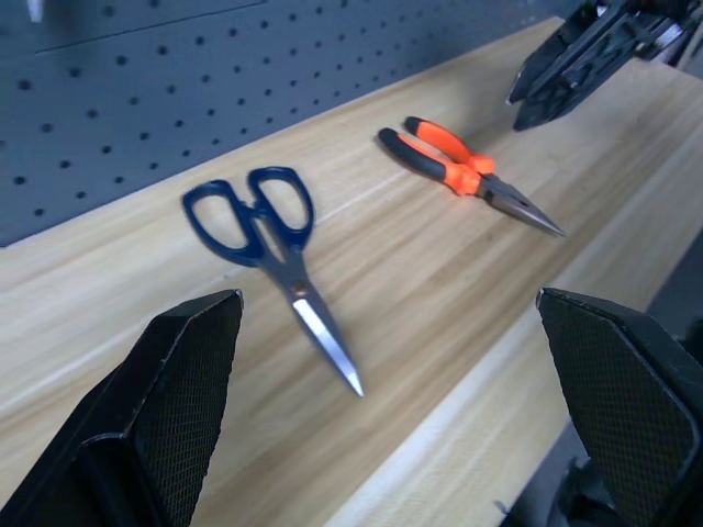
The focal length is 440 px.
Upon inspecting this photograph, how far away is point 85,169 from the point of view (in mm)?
259

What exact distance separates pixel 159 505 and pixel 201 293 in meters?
0.19

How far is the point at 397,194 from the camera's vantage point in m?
0.32

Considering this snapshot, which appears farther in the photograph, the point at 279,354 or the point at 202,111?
the point at 202,111

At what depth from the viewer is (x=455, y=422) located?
21.9 centimetres

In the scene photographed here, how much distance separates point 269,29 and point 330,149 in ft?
0.31

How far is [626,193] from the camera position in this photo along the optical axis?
35.1cm

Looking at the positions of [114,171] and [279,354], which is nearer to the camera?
[279,354]

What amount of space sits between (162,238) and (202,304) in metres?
0.20

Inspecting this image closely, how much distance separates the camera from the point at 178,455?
0.225ft

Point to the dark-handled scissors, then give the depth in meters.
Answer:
(270, 236), 0.280 meters

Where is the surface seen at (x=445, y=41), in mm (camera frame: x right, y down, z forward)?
(98, -229, 440)

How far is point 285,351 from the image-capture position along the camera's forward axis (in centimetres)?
23.1

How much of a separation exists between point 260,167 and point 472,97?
0.23 meters

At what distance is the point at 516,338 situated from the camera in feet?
0.83

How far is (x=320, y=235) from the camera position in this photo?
0.29m

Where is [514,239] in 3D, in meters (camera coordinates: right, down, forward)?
(0.116, -0.018, 0.304)
